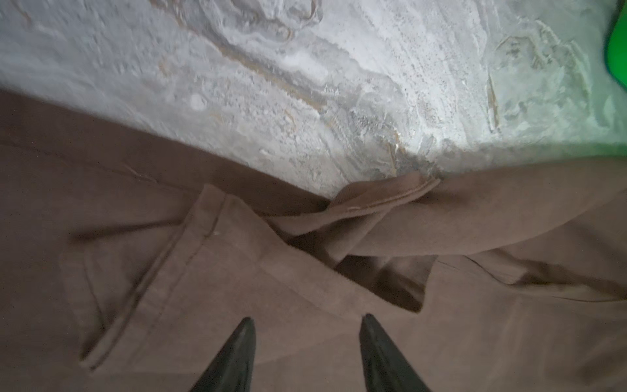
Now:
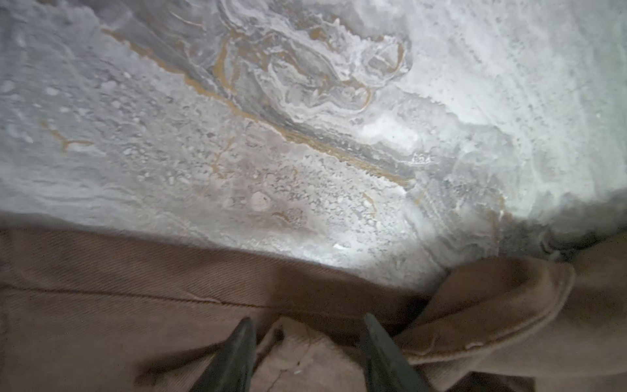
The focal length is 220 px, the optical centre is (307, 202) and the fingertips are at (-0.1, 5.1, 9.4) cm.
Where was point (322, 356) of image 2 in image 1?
[239, 220]
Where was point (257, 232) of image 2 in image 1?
[194, 128]
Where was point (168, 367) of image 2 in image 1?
[101, 234]
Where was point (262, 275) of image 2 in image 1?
[196, 164]
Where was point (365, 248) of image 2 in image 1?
[286, 157]
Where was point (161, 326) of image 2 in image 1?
[99, 195]
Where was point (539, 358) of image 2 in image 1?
[409, 235]
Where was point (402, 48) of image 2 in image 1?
[314, 3]
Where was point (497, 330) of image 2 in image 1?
[372, 201]
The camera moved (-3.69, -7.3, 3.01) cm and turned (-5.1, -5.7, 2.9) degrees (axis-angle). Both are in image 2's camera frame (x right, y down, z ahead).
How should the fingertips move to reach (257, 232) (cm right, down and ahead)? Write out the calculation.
Same point in image 1: (194, 128)
Lens distortion: small
Corrected for the turn = (194, 128) rotated by (5.1, 5.7, -2.9) degrees = (213, 115)
Shift in y = 115 - 232 = -117 px
Pixels from centre = 115 - 202 = -87 px
Depth = (focal length × move down - pixels from centre × move ahead) / shift = (220 × (-7.3) - (-87) × 3.01) / (-117) = (-1606 - (-261.87)) / (-117) = -1344.13 / (-117) = 11.5 cm
Right of the camera = (x - centre x) × depth / focal length = (257 - 307) × 11.5 / 220 = -2.6 cm
Down from the camera = (y - centre y) × depth / focal length = (232 - 202) × 11.5 / 220 = 1.6 cm
From the fingertips = (right, down, depth) - fingertips = (-2.6, 1.6, 11.5) - (-0.1, 5.1, 9.4) = (-2.5, -3.5, 2.1) cm
Is that point where the fingertips would close? no
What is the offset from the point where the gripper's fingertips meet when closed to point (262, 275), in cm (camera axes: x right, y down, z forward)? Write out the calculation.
Same point in image 1: (196, 164)
Lens distortion: small
Corrected for the turn = (196, 164) rotated by (5.1, 5.7, -2.9) degrees = (218, 151)
Shift in y = 151 - 275 = -124 px
Pixels from centre = 151 - 202 = -51 px
Depth = (focal length × move down - pixels from centre × move ahead) / shift = (220 × (-7.3) - (-51) × 3.01) / (-124) = (-1606 - (-153.51)) / (-124) = -1452.49 / (-124) = 11.7 cm
Right of the camera ≈ -2.4 cm
Down from the camera ≈ 3.7 cm
From the fingertips = (right, down, depth) - fingertips = (-2.4, 3.7, 11.7) - (-0.1, 5.1, 9.4) = (-2.3, -1.4, 2.3) cm
Is that point where the fingertips would close? no
